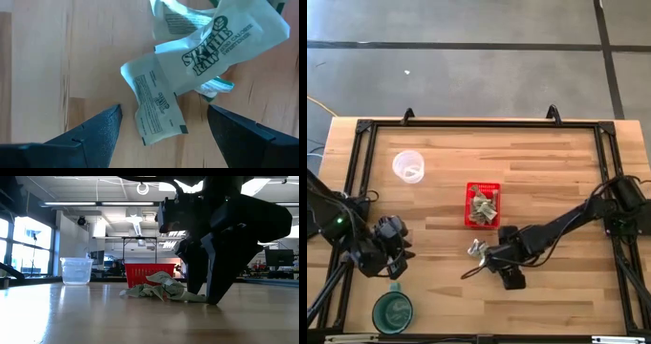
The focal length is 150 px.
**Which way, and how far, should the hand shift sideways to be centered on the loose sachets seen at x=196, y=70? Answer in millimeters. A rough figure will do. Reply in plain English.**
Around 14mm to the right.

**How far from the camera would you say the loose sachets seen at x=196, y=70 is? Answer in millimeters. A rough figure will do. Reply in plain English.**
83mm from the camera.

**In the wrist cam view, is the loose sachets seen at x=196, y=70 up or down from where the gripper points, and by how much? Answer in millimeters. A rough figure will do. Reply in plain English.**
34mm up relative to the gripper axis.

